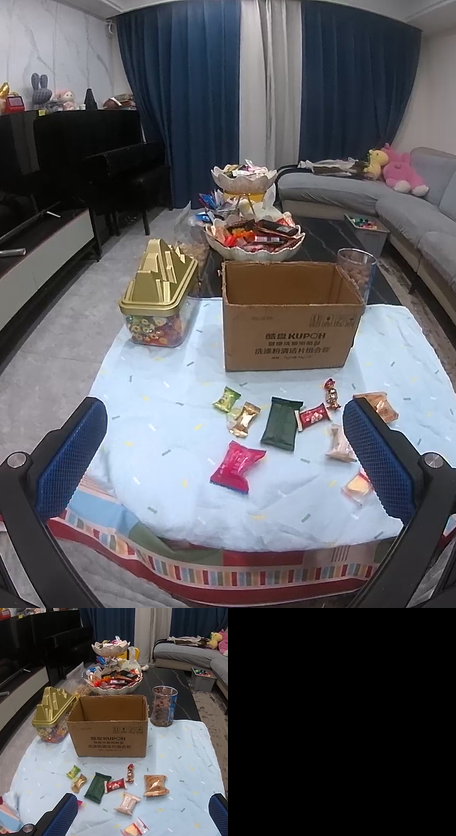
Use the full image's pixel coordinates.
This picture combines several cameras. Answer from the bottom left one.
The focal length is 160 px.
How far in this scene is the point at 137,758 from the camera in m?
0.51

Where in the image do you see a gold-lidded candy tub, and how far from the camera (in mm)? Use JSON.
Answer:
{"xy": [52, 721], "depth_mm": 555}

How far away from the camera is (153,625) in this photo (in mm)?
2257

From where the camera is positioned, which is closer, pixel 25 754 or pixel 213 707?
pixel 25 754

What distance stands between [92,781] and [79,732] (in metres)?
0.15

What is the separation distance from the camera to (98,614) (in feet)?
7.66

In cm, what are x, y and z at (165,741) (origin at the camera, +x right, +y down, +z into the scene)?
(18.4, 7.0, 55.5)

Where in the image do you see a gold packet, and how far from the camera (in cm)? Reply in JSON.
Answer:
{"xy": [79, 783], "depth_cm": 44.7}

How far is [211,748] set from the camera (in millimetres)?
502

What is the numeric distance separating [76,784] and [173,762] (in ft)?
1.03

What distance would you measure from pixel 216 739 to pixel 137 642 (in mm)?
2129

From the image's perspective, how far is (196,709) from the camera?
711 mm

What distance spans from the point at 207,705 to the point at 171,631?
1638 millimetres

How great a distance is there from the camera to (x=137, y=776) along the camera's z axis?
1.487ft

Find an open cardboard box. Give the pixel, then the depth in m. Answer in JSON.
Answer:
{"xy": [110, 734], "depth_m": 0.456}

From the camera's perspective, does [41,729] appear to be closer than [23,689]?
Yes

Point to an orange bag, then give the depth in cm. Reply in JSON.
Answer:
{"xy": [155, 785], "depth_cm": 38.3}

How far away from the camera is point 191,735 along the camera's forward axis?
56.3 centimetres

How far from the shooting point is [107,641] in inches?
31.04

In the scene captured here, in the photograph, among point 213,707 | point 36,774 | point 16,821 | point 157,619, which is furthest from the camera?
point 157,619

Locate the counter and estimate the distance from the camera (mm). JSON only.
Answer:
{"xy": [193, 749], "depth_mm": 507}

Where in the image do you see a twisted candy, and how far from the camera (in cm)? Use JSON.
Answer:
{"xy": [131, 773], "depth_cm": 44.6}

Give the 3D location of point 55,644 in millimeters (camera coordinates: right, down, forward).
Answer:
(-715, -914, 1639)
